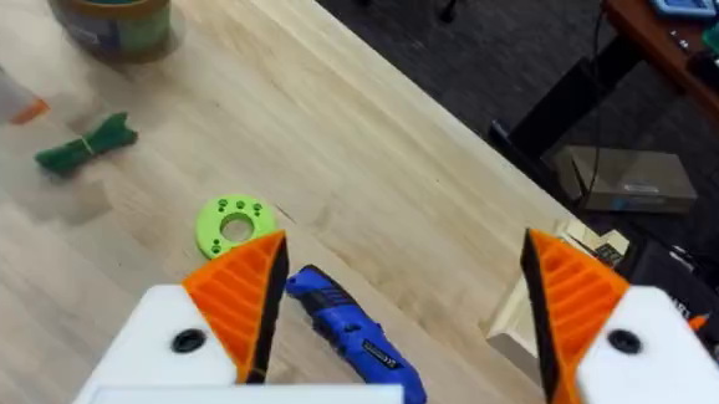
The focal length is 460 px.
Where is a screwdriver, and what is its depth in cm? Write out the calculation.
Position in the image: (355, 336)
Edge pixels: (345, 359), (380, 326)
Size in pixels = sqrt((380 - 345)^2 + (359 - 326)^2) = 48 px
Physical size: about 5.2 cm
Depth = focal length * physical size / size in pixels = 460 * 5.2 / 48 = 49.8 cm
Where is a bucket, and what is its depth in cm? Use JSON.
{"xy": [115, 22], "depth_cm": 52.3}
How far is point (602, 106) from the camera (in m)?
2.274
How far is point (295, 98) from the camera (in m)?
0.648
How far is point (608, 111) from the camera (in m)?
2.274
